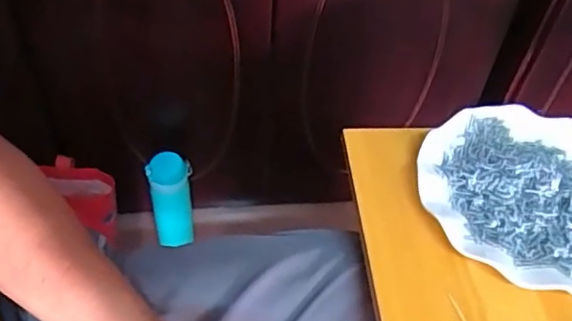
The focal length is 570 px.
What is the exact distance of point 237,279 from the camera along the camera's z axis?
508 millimetres

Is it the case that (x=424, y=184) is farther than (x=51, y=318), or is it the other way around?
(x=424, y=184)

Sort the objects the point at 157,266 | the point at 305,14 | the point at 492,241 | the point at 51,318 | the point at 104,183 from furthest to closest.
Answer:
the point at 104,183 → the point at 305,14 → the point at 157,266 → the point at 492,241 → the point at 51,318

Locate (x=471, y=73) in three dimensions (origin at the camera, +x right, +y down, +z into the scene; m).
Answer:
(0.268, -0.128, 0.872)

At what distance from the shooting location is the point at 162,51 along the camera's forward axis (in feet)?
2.54

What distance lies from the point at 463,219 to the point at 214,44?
0.44m

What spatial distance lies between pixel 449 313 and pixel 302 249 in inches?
5.37

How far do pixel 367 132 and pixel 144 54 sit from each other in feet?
1.20

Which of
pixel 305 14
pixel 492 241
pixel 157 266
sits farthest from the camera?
pixel 305 14

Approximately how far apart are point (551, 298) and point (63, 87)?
2.102 feet

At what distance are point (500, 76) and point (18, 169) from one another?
2.315 ft

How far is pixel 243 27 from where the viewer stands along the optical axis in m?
0.78

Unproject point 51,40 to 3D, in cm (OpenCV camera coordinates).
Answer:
(-30.9, -15.9, 72.2)

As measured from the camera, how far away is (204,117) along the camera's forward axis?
0.87 metres

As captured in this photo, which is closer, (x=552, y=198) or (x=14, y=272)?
(x=14, y=272)

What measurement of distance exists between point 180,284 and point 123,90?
1.290 ft

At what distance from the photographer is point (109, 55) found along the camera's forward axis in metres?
0.76

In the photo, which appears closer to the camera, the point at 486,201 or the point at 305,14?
the point at 486,201

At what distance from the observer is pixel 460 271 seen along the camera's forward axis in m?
0.46

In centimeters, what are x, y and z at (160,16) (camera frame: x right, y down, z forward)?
(-16.6, -19.0, 73.5)

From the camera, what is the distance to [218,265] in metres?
0.52

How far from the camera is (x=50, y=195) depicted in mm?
391

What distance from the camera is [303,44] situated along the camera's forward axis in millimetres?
796
